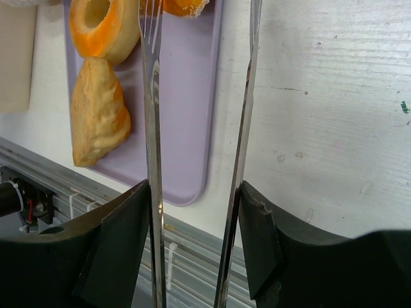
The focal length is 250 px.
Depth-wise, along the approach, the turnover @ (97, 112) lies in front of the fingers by 10.3 centimeters.
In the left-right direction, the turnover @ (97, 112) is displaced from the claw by 9.9 centimeters to the left.
